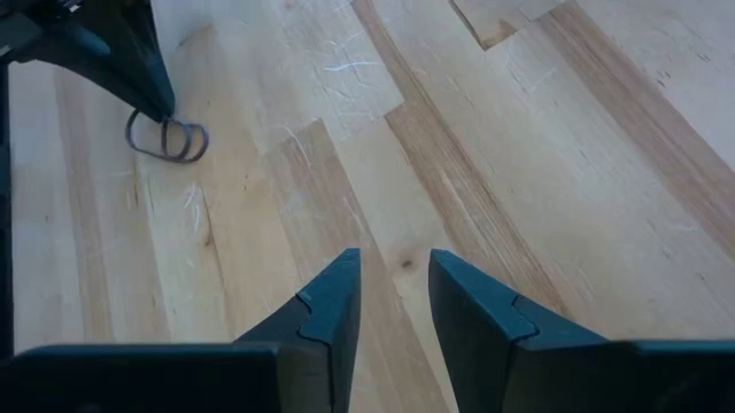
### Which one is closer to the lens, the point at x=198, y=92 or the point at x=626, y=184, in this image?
The point at x=626, y=184.

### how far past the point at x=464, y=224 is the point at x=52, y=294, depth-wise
9.7 cm.

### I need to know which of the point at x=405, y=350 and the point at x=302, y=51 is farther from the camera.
The point at x=302, y=51.

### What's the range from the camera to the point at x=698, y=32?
14.6 cm.

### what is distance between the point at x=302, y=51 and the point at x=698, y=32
18.7 cm.

